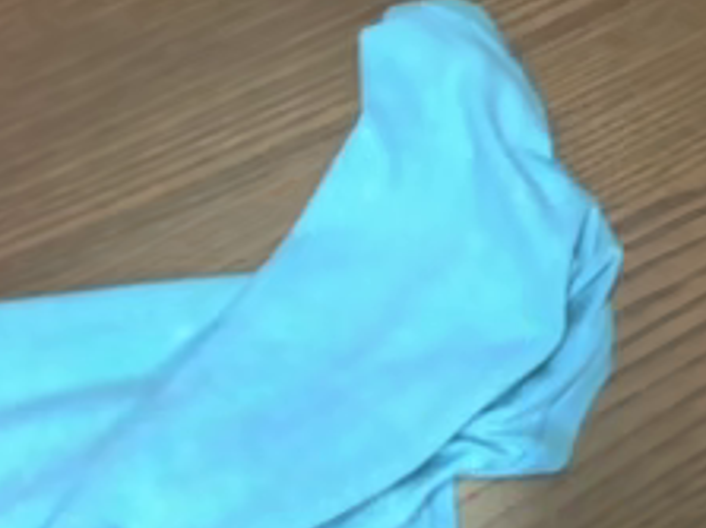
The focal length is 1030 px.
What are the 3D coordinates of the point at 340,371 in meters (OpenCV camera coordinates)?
(-0.003, 0.040, 0.391)

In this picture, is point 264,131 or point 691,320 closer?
point 691,320

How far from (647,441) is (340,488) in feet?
0.377

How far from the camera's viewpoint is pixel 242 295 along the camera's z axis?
40.1cm

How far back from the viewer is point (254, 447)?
15.31 inches

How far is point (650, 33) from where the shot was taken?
15.87 inches

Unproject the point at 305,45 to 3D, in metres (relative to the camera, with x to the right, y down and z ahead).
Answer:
(-0.017, -0.087, 0.419)

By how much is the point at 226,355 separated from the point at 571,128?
0.159m

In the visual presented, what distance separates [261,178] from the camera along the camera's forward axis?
0.410 m

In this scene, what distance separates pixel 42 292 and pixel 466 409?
167 millimetres

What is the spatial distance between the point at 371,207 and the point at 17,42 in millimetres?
158

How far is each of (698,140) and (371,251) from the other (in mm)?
136

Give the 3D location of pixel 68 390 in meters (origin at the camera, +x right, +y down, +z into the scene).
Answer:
(-0.104, 0.047, 0.403)

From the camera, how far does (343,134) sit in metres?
0.410

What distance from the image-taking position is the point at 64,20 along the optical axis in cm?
43.3

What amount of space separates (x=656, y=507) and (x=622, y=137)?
143mm

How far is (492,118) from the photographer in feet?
1.270

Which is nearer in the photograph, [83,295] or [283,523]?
[283,523]

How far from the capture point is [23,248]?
416 mm

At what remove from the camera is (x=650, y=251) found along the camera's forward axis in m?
0.386
